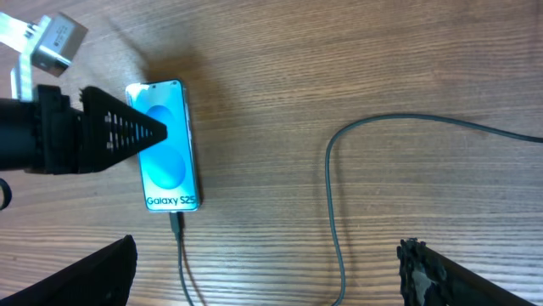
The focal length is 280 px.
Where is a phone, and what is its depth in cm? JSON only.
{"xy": [157, 99], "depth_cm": 30.1}
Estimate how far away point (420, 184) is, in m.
0.257
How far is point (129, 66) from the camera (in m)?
0.316
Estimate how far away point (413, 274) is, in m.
0.087
